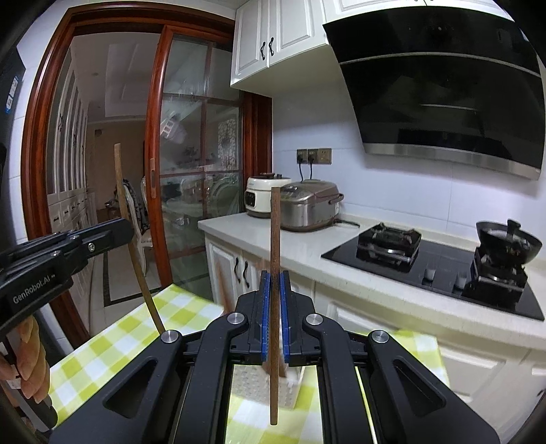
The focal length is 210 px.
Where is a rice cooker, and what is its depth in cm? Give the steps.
Pixel: (258, 185)
Opposite edges: (249, 214), (274, 173)
Span in the image = √((274 − 249)² + (214 − 173)²) = 48 px
Physical span ≈ 28.0 cm
Depth = focal length × physical span ÷ span in the image = 210 × 28.0 ÷ 48 = 122.5 cm
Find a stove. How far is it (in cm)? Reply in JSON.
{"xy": [387, 252], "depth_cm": 64.4}
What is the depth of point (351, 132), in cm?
101.0
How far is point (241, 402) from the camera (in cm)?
26.9
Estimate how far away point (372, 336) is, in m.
0.068
